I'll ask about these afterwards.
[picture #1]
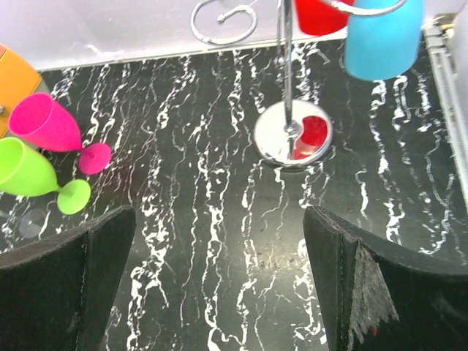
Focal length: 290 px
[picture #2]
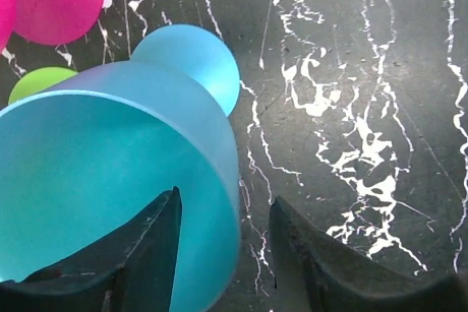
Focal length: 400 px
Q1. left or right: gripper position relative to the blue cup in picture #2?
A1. right

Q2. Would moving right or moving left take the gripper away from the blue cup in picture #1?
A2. left

